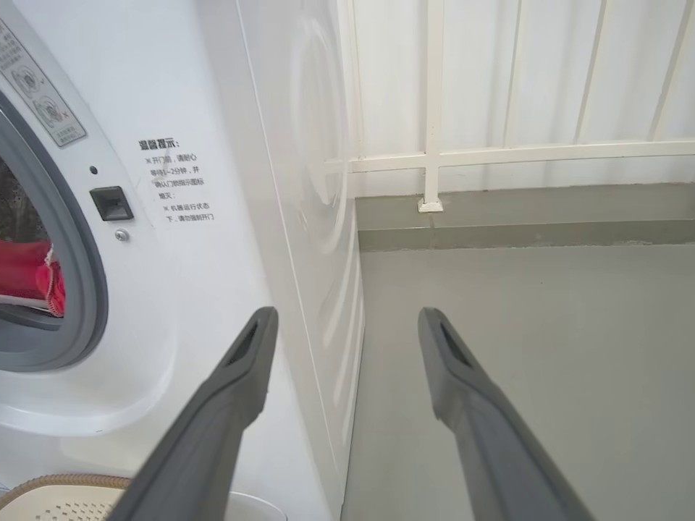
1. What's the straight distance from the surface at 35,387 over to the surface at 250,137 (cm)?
Estimated: 38.2 centimeters.
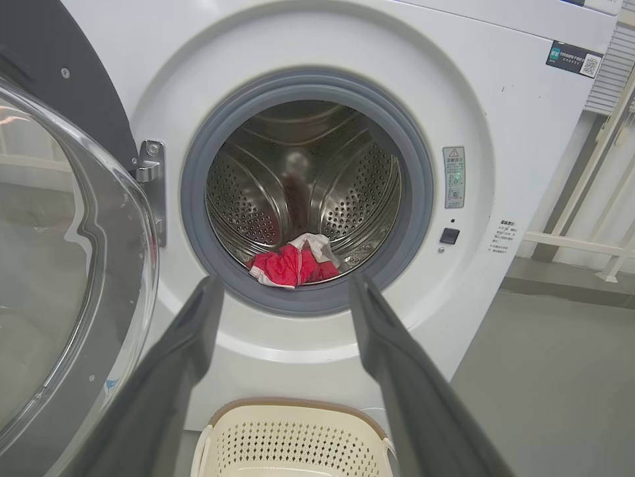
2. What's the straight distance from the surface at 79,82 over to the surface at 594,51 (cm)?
Estimated: 53.3 centimeters.
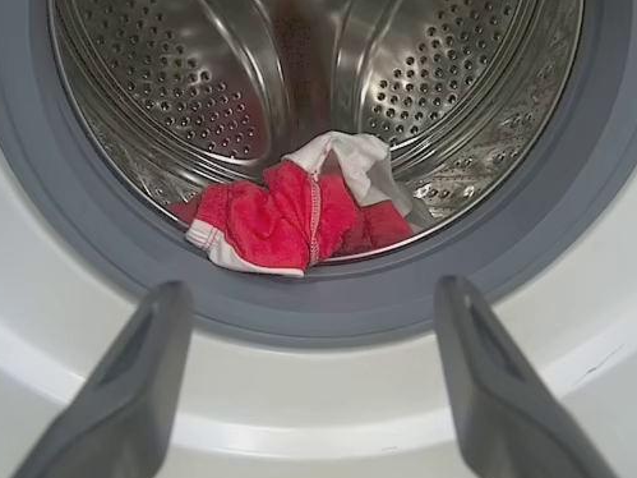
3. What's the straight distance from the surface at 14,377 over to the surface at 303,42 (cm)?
Estimated: 43.6 centimeters.
